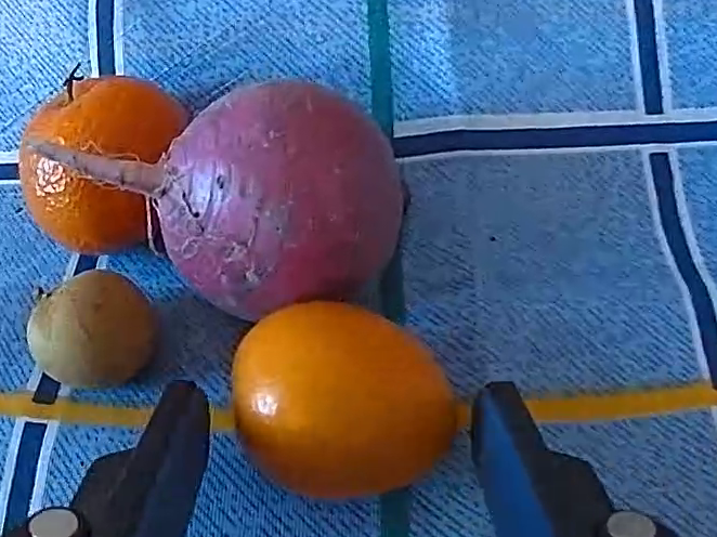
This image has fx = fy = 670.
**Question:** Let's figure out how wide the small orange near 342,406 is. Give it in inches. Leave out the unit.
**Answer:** 1.5

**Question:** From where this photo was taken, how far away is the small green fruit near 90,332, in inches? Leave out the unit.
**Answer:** 5.0

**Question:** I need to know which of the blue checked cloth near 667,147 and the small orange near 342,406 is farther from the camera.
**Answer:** blue checked cloth

